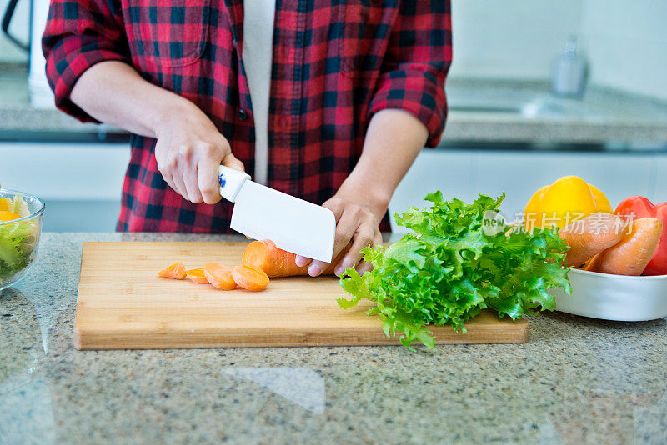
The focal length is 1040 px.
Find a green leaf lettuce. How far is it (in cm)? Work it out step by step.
Position in the image: (456, 269)
Edges: (343, 287), (566, 249)
Size in the image = √((566 - 343)² + (287 - 249)²) = 226 px
True size ≈ 20.0 cm
Distance from the camera = focal length · true size / size in the image = 1040 · 20.0 / 226 = 92.0 cm
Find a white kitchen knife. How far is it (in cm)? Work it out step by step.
Position in the image: (278, 217)
Edges: (220, 185), (333, 247)
Size in the image = √((333 - 220)² + (247 - 185)²) = 129 px
True size ≈ 12.5 cm
Distance from the camera = focal length · true size / size in the image = 1040 · 12.5 / 129 = 100.8 cm
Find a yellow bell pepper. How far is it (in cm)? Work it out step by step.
Position in the image: (564, 203)
Edges: (524, 212), (604, 194)
Size in the image = √((604 - 524)² + (212 - 194)²) = 82 px
True size ≈ 7.8 cm
Distance from the camera = focal length · true size / size in the image = 1040 · 7.8 / 82 = 98.9 cm
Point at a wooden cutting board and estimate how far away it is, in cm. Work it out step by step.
Position in the image: (228, 315)
Edges: (81, 292), (524, 338)
Size in the image = √((524 - 81)² + (338 - 292)²) = 445 px
True size ≈ 40.2 cm
Distance from the camera = focal length · true size / size in the image = 1040 · 40.2 / 445 = 94.0 cm
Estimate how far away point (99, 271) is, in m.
1.01
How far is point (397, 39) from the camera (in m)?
1.26
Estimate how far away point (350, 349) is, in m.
0.91
